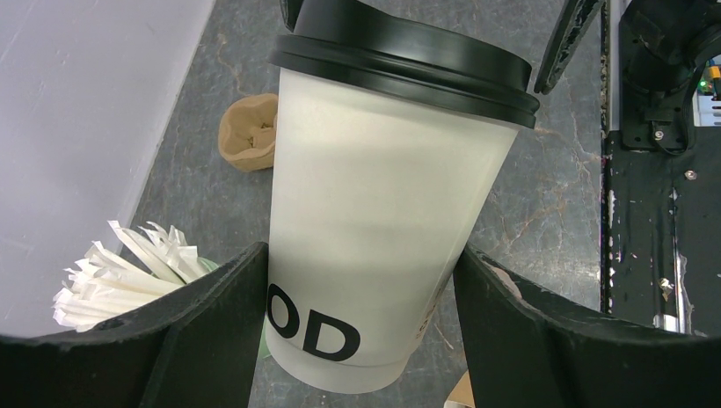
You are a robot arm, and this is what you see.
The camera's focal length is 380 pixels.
Estimate the distance from the camera to the spot at pixel x=665, y=375. Roughly is fine.
47 millimetres
dist the spot at pixel x=84, y=31 to the spot at pixel x=74, y=108? Roughly is fine.
122 millimetres
What's the camera-distance offset of the spot at pixel x=208, y=48 beyond the spot at pixel x=74, y=108? Roughly is fine.
162 millimetres
